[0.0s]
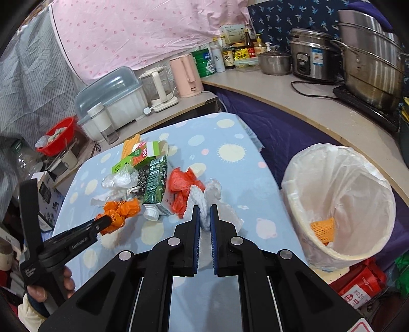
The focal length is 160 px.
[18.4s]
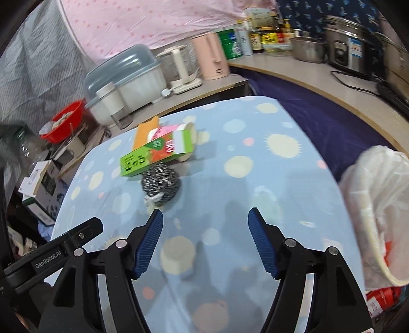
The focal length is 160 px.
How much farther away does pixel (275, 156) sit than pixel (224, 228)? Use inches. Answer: About 2.0 in.
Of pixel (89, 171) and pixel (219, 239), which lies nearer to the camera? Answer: Pixel (219, 239), it seems.
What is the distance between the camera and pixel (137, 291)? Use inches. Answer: Approximately 6.1 in.
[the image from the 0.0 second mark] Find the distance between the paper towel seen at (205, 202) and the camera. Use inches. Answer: Looks like 5.1 in.
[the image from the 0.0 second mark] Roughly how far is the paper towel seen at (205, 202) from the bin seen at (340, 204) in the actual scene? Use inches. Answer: Around 16.4 in, point to point.
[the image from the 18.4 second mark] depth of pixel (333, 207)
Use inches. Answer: 6.5 in from the camera.
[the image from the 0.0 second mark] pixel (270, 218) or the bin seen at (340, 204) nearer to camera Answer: Pixel (270, 218) is nearer.
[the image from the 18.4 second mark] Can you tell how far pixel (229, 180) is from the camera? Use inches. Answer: Its depth is about 9.4 in.
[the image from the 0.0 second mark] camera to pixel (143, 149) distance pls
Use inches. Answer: It's roughly 13.0 in from the lens.
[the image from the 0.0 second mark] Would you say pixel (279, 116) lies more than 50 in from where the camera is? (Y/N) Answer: N
